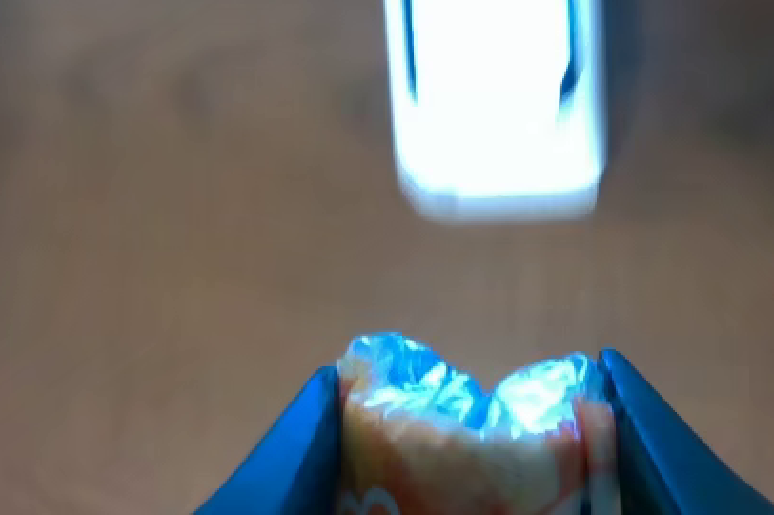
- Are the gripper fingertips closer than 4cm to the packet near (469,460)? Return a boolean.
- true
